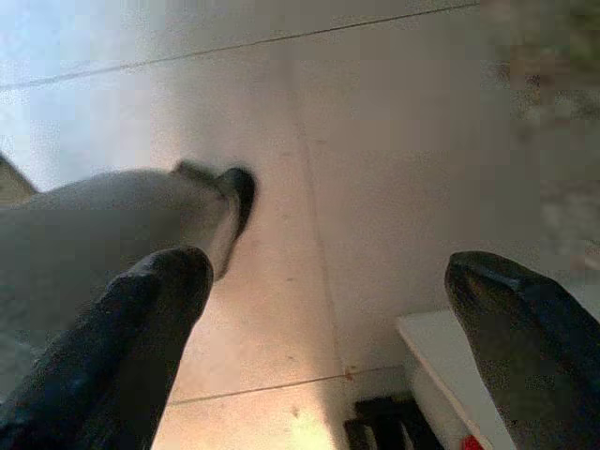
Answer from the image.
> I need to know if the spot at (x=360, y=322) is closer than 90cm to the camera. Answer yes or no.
Yes.
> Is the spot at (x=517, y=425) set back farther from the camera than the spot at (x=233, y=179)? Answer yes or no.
No.
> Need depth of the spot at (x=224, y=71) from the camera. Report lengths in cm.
60.3cm from the camera.
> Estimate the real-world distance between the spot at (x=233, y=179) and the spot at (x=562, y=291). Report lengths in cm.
The distance is about 56.3cm.
